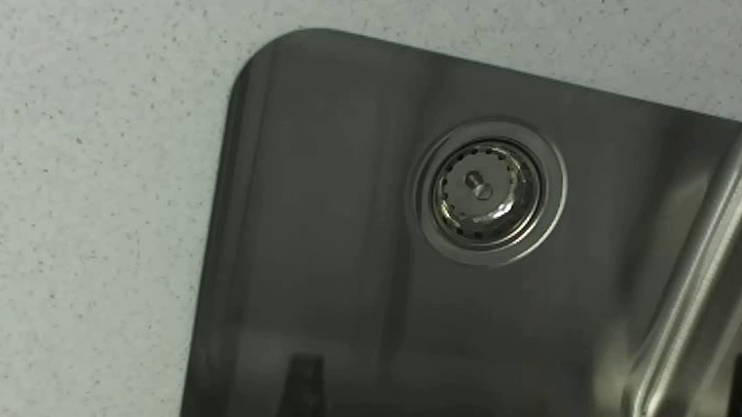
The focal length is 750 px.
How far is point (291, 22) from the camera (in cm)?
34.2
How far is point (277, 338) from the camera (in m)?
0.574
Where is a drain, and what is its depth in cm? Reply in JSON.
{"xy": [490, 185], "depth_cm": 57.1}
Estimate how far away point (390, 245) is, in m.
0.561
